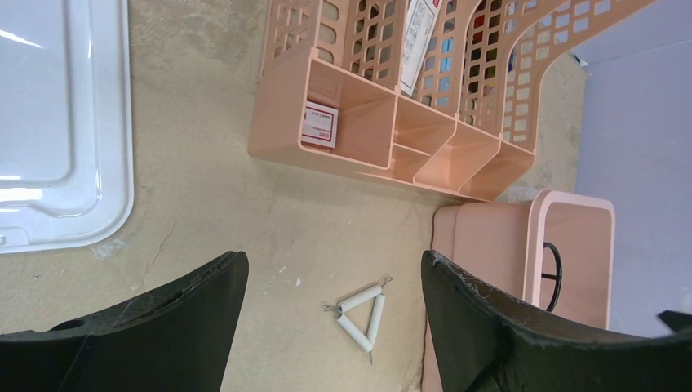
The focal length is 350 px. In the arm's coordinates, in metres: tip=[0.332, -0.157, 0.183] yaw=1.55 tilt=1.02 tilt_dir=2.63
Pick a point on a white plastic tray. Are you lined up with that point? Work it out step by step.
White plastic tray: at (82, 122)
Where the gripper would land if lowered vertically: (211, 233)
Gap right in the image ≈ -0.085 m
Gap up in the image ≈ 0.074 m
Image right, in the arm's axes = (cos(yaw), sin(yaw)) = (cos(1.55), sin(1.55)) = (0.021, 1.000)
Image up, in the arm's axes = (-sin(yaw), cos(yaw)) = (-1.000, 0.021)
Move = gap right * image right + gap up * image up = -0.085 * (0.021, 1.000) + 0.074 * (-1.000, 0.021) = (-0.076, -0.083) m
Target = tip + move = (0.332, -0.157) + (-0.076, -0.083) = (0.256, -0.240) m
Distance to move = sqrt((-0.076)^2 + (-0.083)^2) = 0.113 m
Lined up (within 0.02 m)? 0.113 >= 0.02, so no
